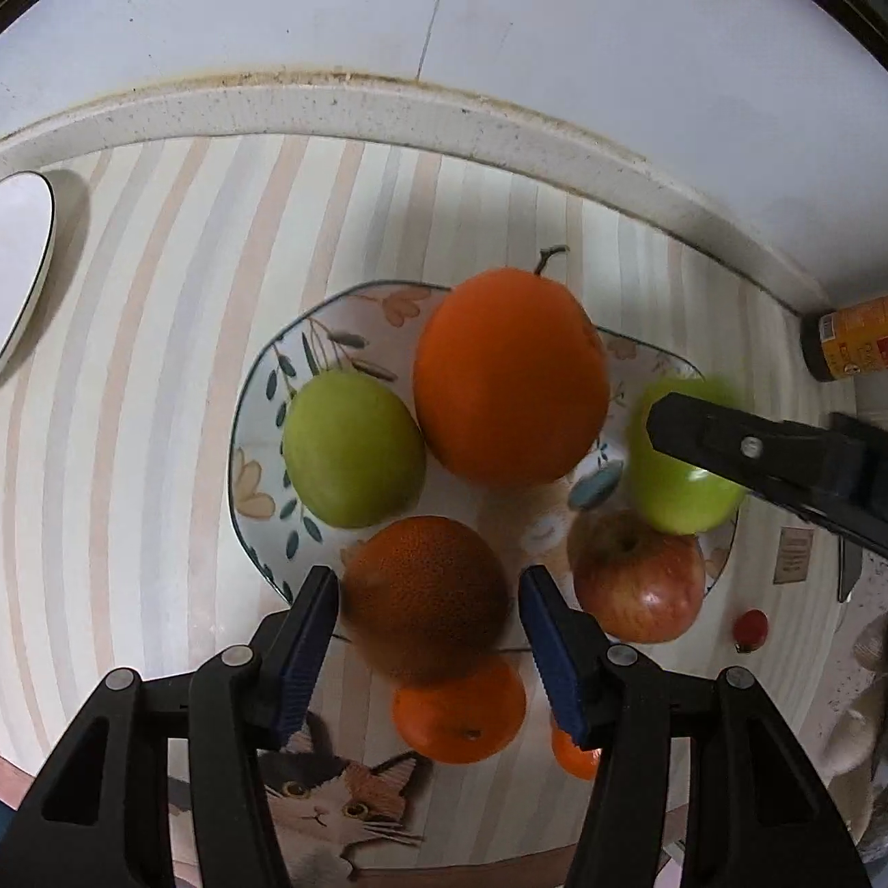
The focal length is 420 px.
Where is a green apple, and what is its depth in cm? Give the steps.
Location: (352, 442)
Endpoints: (290, 475), (412, 418)
Size in pixels = √((412 - 290)² + (475 - 418)²) = 135 px
Actual size ≈ 4.8 cm
Distance = focal length × actual size / size in pixels = 420 × 4.8 / 135 = 14.9 cm
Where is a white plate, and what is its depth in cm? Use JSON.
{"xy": [371, 325], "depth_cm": 17.9}
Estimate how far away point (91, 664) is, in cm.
16.3
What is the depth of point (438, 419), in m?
0.142
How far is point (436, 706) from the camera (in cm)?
15.6
